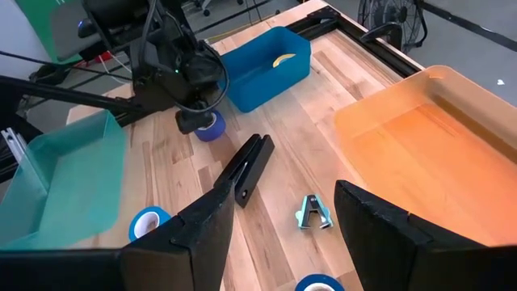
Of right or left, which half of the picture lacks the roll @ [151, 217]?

Right

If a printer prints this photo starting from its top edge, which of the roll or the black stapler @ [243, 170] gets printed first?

The black stapler

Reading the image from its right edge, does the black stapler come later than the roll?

No

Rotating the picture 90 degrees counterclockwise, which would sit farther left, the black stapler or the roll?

The black stapler

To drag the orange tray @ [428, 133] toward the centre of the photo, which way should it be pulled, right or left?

Left

